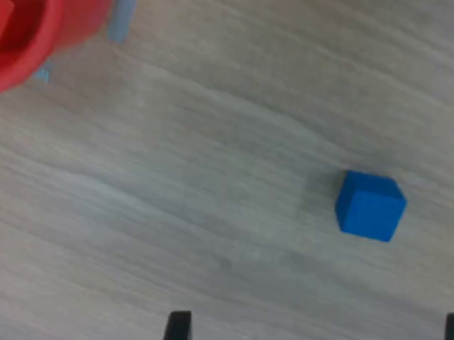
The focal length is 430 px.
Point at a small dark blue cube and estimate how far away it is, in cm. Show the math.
Pixel: (371, 205)
Edge pixels: (338, 197), (402, 213)
Size in the image = √((402 - 338)² + (213 - 197)²) = 66 px
Actual size ≈ 3.4 cm
Distance from the camera = focal length · actual size / size in the image = 430 · 3.4 / 66 = 22.2 cm
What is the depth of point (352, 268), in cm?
26.1
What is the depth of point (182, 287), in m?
0.282
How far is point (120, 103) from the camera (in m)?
0.236
